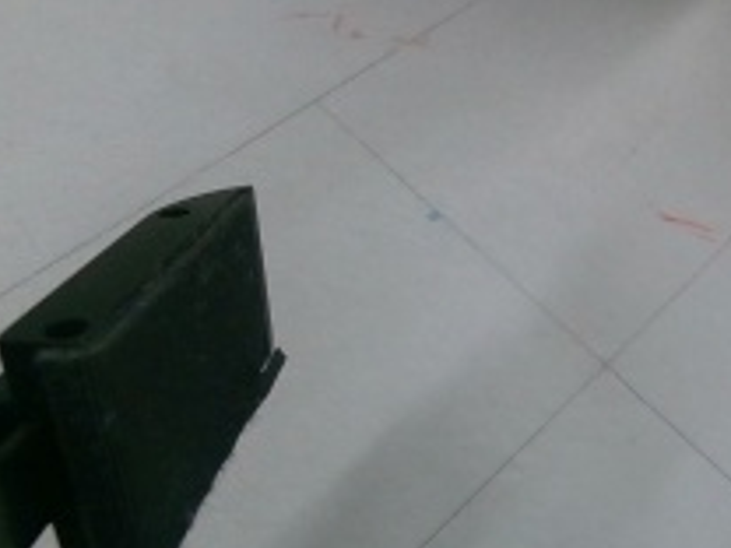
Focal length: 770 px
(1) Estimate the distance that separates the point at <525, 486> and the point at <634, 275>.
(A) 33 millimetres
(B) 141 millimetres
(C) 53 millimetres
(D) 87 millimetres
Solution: (C) 53 millimetres
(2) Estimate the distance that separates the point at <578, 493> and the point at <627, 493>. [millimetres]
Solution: 10 millimetres
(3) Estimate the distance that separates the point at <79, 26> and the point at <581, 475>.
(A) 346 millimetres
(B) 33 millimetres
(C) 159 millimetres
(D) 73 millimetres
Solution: (C) 159 millimetres
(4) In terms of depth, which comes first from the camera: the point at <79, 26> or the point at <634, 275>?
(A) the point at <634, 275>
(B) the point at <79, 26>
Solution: (A) the point at <634, 275>
